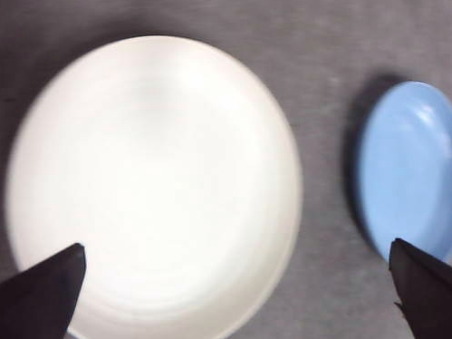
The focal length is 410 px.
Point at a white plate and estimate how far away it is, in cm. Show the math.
Position in the image: (153, 194)
Edges: (58, 73), (253, 316)
Apparent size = sqrt((253 - 58)^2 + (316 - 73)^2) = 312 px
Real size ≈ 21.0 cm
Distance from the camera = focal length * real size / apparent size = 410 * 21.0 / 312 = 27.6 cm
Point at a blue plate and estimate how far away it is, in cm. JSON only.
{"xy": [414, 167], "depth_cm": 44.6}
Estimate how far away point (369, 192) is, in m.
0.40
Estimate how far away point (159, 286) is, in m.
0.28
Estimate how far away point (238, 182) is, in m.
0.32
